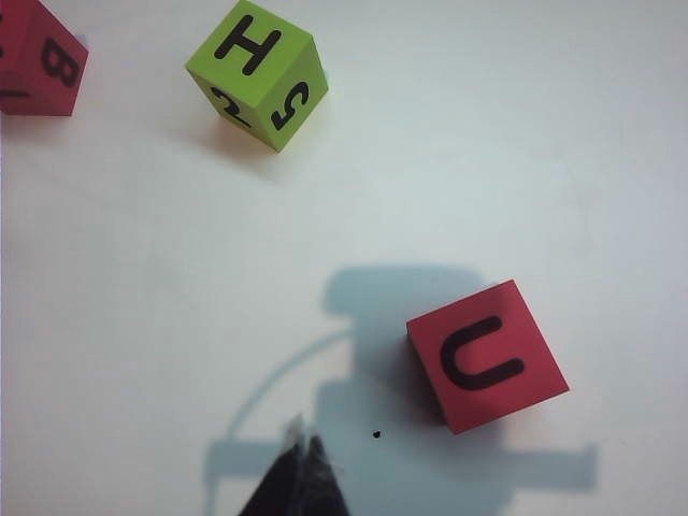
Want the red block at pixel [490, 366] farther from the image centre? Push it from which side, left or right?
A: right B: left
B: left
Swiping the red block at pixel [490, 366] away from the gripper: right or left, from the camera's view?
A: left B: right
B: right
